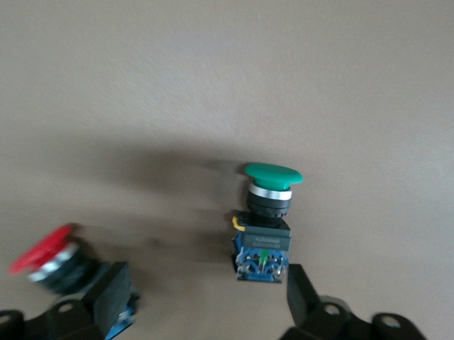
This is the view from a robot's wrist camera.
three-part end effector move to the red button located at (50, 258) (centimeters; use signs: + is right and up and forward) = [-9.8, +0.6, +0.3]
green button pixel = (269, 224)
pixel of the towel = not in frame
